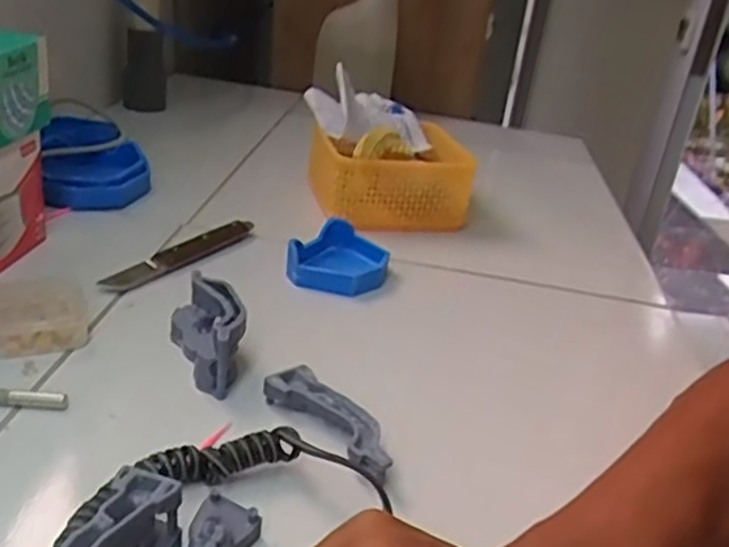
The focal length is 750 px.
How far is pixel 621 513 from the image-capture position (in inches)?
12.08

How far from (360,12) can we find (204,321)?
1.806 feet

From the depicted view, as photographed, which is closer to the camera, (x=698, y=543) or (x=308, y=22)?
(x=698, y=543)

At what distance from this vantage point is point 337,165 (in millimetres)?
615

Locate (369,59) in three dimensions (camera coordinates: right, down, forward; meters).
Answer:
(0.006, -0.266, 0.938)

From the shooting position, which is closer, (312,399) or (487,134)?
(312,399)

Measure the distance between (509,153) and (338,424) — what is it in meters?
0.689

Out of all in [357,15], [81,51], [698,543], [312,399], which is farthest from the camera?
[357,15]

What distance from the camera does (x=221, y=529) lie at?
0.311m

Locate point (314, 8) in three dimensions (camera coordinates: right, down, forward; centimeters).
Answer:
(-6.1, -32.7, 92.9)

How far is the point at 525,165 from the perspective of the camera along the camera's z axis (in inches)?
40.45

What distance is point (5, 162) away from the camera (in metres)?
0.478

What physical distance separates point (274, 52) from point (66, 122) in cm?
38.9

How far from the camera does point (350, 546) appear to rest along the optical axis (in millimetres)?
251

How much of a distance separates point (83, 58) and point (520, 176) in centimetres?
58.2

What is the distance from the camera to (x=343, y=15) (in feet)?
2.958

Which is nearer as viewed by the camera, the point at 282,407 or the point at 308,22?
the point at 282,407

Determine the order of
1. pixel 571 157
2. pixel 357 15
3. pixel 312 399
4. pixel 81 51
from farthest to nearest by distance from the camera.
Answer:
1. pixel 571 157
2. pixel 357 15
3. pixel 81 51
4. pixel 312 399

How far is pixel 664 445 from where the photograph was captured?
337 millimetres

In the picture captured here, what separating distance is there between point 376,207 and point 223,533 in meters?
0.377

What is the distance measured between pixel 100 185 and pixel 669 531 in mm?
481

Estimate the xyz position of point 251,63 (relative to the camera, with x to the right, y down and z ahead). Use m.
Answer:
(-0.150, -0.280, 1.005)

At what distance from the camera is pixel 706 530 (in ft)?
0.995
